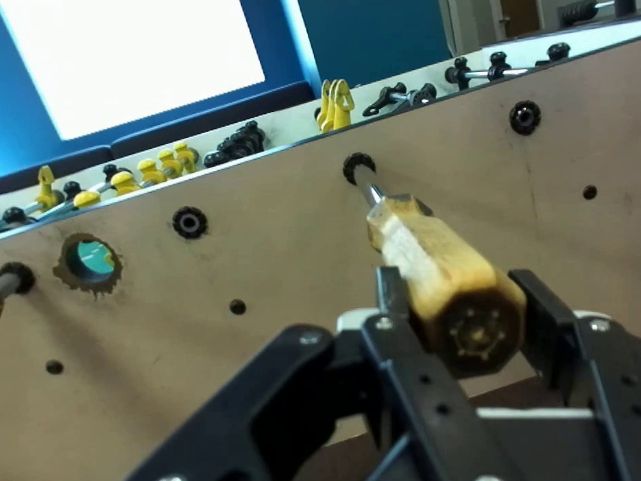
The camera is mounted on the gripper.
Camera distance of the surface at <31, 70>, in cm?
240.6 centimetres or so.

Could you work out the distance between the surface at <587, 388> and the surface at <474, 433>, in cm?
Estimated: 3.2 centimetres.

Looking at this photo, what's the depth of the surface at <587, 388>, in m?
0.094 metres, roughly.

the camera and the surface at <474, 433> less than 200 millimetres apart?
Yes.

